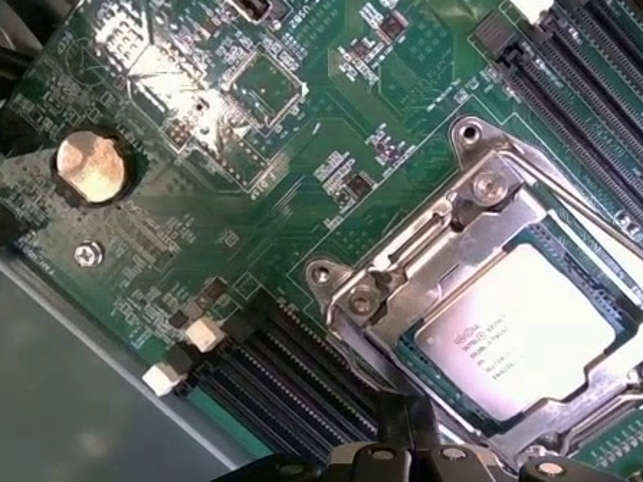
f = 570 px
- Does a push to the right in the image carry the cpu toward or away from the coin battery at (x=92, y=167)? Return JSON.
- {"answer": "away from"}
- Going from the top of the image toward the bottom, which do you get to later: the coin battery at (x=92, y=167) or the cpu? Return JSON.
- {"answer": "the cpu"}
- If the photo is trimmed a little at a time from the top, which of the cpu or the coin battery at (x=92, y=167) gets cut off first? Return JSON.
- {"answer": "the coin battery"}
- If the frame were rotated by two half-turns, where would the coin battery at (x=92, y=167) sit relative to the cpu, left or right? Return JSON.
- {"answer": "left"}
